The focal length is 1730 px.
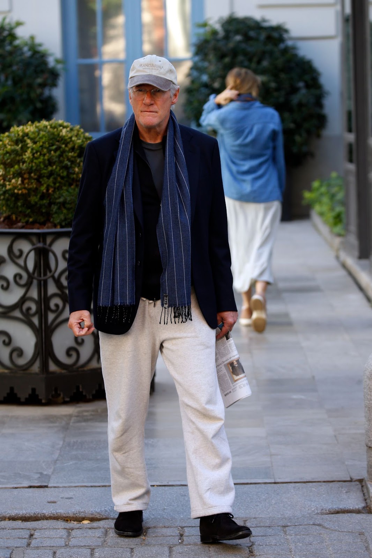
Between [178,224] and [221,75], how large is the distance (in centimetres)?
1993

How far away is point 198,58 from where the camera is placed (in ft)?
89.2

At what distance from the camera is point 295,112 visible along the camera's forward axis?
2654cm

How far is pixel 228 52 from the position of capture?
1031 inches

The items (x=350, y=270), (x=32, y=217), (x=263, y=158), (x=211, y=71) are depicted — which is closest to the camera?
(x=32, y=217)

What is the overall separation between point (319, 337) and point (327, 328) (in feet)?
1.94

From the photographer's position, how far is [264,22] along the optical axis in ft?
88.6

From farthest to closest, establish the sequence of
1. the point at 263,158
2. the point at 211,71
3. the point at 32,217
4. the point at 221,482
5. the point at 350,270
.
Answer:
1. the point at 211,71
2. the point at 350,270
3. the point at 263,158
4. the point at 32,217
5. the point at 221,482

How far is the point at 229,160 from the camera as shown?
48.2ft

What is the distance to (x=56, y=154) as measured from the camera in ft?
33.4

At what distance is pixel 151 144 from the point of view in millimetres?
6769

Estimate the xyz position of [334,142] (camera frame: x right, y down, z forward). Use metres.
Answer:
(2.46, -2.27, 28.72)

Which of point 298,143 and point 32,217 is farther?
point 298,143

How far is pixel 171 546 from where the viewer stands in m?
6.82

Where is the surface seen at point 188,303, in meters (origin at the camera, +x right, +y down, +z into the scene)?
(0.01, 0.09, 6.50)

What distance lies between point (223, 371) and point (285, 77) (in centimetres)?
1945

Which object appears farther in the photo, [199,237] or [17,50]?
[17,50]

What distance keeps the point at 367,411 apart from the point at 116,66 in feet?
71.5

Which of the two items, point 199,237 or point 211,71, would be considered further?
point 211,71

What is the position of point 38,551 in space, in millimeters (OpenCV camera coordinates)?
(-575, 1068, 6773)

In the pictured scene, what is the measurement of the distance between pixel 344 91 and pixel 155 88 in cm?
1484

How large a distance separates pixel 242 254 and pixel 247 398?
4350 millimetres

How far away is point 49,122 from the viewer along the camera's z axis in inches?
417
